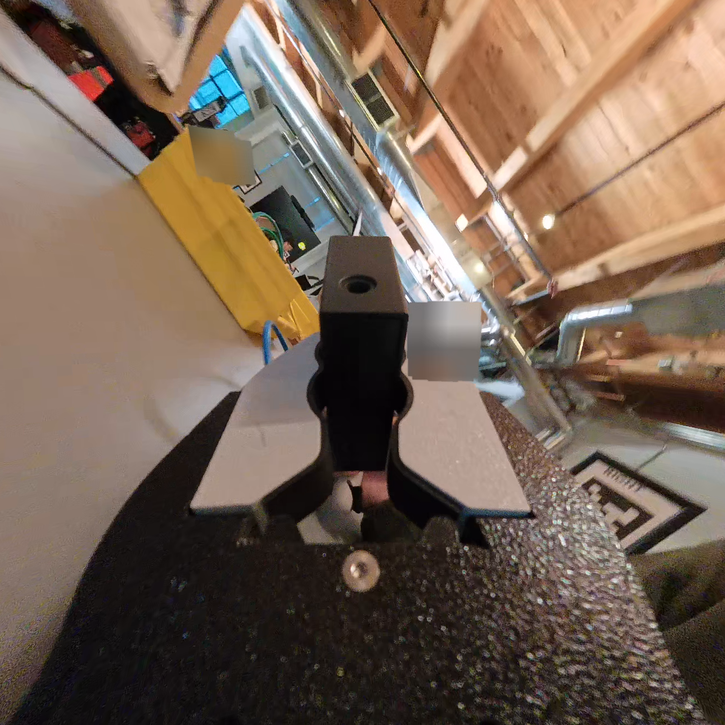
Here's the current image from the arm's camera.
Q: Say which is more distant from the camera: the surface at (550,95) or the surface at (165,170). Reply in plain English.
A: The surface at (550,95).
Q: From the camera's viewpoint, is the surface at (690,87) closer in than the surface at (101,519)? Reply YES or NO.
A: NO.
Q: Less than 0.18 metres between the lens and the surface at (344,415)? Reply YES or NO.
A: YES.
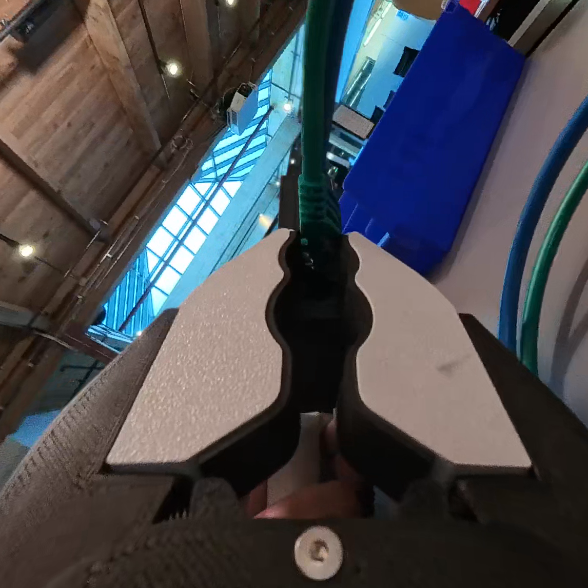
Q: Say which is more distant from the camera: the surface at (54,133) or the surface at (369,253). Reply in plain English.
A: The surface at (54,133).
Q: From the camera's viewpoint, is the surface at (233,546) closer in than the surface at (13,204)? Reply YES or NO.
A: YES.
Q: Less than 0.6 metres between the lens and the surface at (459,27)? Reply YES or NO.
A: YES.
